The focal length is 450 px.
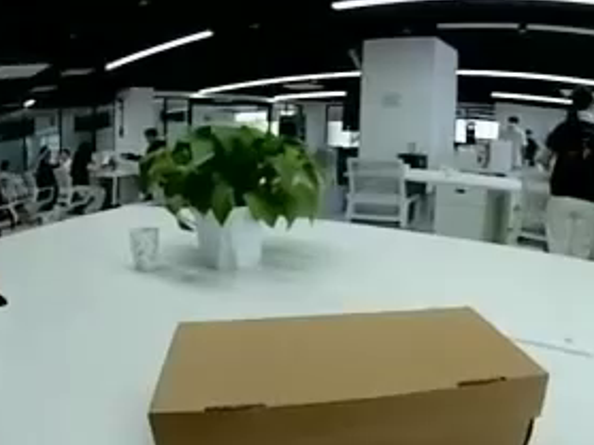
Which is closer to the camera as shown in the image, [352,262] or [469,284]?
[469,284]

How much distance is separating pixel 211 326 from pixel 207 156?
459mm

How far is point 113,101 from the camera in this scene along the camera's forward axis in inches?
246.11

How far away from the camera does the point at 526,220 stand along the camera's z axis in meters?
2.961

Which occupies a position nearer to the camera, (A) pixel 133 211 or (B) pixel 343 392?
(B) pixel 343 392

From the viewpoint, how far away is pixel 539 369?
298mm

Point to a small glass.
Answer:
(147,248)

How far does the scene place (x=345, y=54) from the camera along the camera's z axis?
5766 mm

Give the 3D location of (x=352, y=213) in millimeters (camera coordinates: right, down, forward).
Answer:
(449, -70, 3663)

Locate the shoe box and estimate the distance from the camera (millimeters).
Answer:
(343, 397), 282 millimeters

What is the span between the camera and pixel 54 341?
58.4 cm

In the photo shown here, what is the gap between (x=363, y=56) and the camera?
569.4 centimetres

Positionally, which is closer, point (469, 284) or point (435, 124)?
point (469, 284)

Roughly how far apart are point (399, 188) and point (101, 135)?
4.696 m

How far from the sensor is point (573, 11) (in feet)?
12.981

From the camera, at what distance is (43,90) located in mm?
5643

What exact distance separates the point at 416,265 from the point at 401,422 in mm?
681

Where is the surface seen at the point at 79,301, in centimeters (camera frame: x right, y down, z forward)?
(-40.8, 12.9, 76.1)

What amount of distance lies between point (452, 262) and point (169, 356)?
752mm
